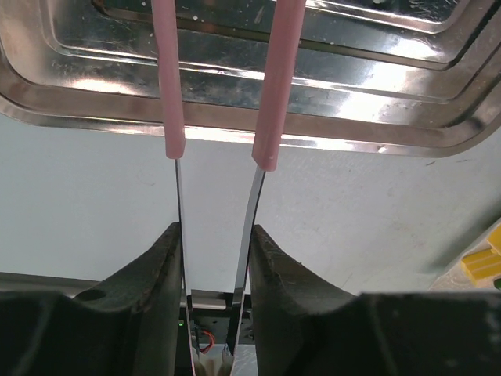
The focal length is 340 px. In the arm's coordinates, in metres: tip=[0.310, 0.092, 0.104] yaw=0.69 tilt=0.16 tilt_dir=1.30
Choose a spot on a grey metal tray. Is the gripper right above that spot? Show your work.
Grey metal tray: at (418, 70)
Spot straight below the gripper: (201, 119)
Offset right in the picture: about 0.142 m
Offset up in the picture: about 0.020 m
Picture right, in the arm's axes = (cos(yaw), sin(yaw)) = (cos(0.69), sin(0.69)) = (0.771, 0.637)
Picture up, in the arm's axes = (-sin(yaw), cos(yaw)) = (-0.637, 0.771)
Move = offset right * picture right + offset up * picture up = 0.142 * (0.771, 0.637) + 0.020 * (-0.637, 0.771) = (0.097, 0.106) m
New position = tip + move = (0.310, 0.092) + (0.097, 0.106) = (0.407, 0.198) m
Distance to move = sqrt(0.097^2 + 0.106^2) = 0.144 m
Lined up (within 0.02 m)? 0.144 >= 0.02, so no
